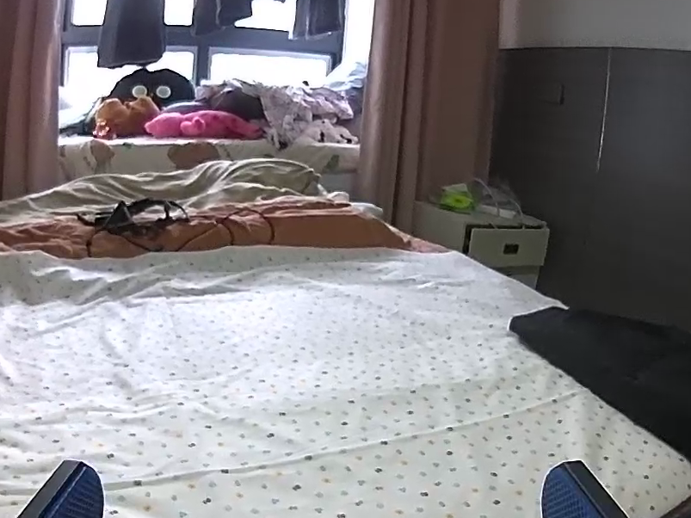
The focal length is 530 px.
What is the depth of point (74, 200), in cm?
139.0
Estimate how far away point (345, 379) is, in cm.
66.5
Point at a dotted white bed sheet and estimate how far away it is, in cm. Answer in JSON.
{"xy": [321, 443], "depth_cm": 53.4}
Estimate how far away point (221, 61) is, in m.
2.607
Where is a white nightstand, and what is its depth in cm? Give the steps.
Location: (512, 245)
Opposite edges: (419, 202), (544, 257)
Size in the image = √((544 - 419)² + (257 - 202)²) = 137 px
Physical size ≈ 54.1 cm
Distance from the camera = focal length × physical size / size in the image = 530 × 54.1 / 137 = 209.3 cm
